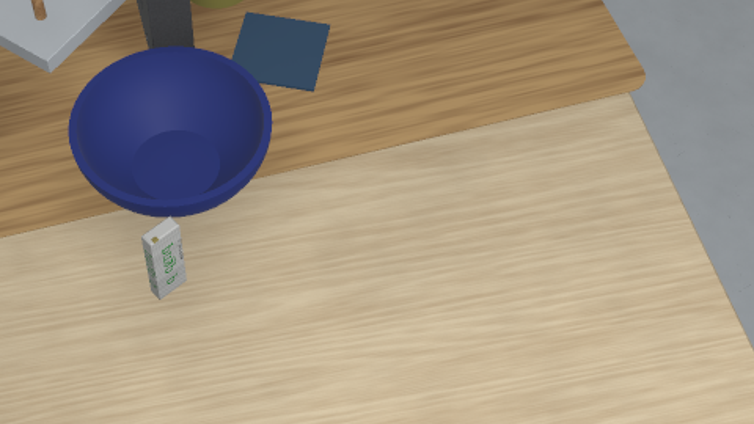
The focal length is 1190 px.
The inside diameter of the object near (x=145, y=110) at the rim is 0.104 m.
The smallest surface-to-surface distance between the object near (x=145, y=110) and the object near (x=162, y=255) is 0.014 m.
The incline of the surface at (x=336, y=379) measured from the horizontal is 0°.
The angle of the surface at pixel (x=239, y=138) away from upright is 43°.
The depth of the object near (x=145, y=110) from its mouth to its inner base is 0.040 m.
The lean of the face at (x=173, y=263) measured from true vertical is 0°.
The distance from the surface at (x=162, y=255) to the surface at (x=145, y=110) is 0.122 m.
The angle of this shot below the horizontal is 56°.
